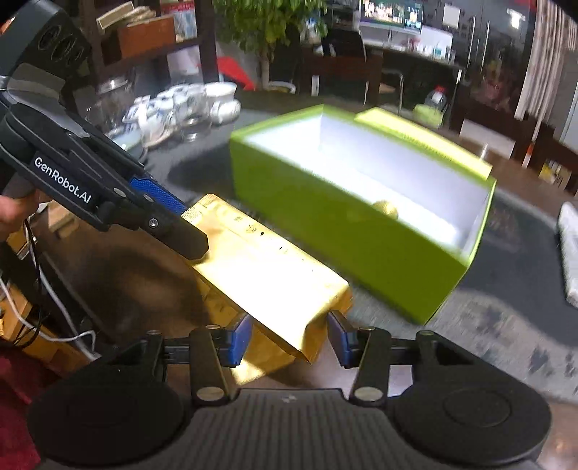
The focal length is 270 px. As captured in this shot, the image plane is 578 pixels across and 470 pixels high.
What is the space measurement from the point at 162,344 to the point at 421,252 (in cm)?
18.5

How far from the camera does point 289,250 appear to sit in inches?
6.03

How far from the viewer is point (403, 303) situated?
231mm

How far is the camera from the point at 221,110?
19.79 inches

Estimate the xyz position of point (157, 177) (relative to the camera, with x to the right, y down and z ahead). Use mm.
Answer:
(-220, -121, 403)

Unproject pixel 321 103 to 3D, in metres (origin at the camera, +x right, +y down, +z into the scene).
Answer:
(0.088, -0.382, 0.625)

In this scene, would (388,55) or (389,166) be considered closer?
(389,166)

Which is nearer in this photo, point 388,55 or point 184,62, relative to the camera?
point 184,62

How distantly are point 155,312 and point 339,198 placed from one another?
0.207 m

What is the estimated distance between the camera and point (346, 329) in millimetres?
102

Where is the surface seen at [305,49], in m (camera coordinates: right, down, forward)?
(0.082, -0.933, 1.001)

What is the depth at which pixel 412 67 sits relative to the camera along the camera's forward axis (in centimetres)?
185.4

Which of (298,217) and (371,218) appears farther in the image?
(298,217)

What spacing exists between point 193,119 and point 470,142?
0.646 metres

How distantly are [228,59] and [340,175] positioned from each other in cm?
106.5

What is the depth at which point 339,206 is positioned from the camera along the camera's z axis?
23.1 cm

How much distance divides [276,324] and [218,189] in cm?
28.4

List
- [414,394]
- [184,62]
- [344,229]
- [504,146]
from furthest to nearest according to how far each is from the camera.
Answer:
1. [184,62]
2. [504,146]
3. [344,229]
4. [414,394]

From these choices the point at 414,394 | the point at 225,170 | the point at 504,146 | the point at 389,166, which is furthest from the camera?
the point at 504,146

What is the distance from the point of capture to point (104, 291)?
0.256 metres

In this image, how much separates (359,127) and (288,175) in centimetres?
17.6

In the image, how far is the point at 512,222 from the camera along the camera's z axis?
1.103ft

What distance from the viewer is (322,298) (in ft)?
0.458
